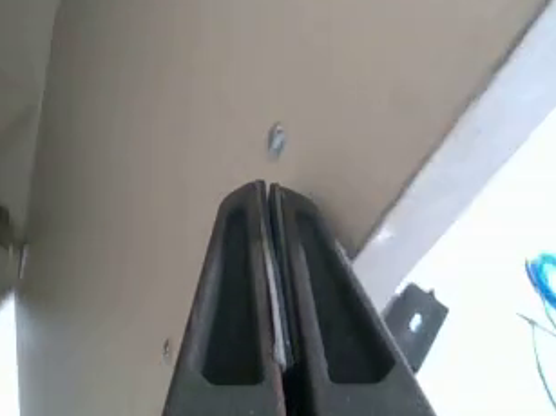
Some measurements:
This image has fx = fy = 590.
camera depth of pixel (x=29, y=158): 0.578 meters
pixel (x=31, y=40) camera depth: 0.507 meters
camera range to pixel (x=19, y=40): 0.511 meters
distance pixel (x=29, y=158) to pixel (x=17, y=38): 0.122 meters
greater camera distance (pixel (x=26, y=183), pixel (x=44, y=2)): pixel (x=26, y=183)
direct distance pixel (x=26, y=183)–pixel (x=19, y=44): 0.151 meters
pixel (x=17, y=38) range from camera: 0.511 meters
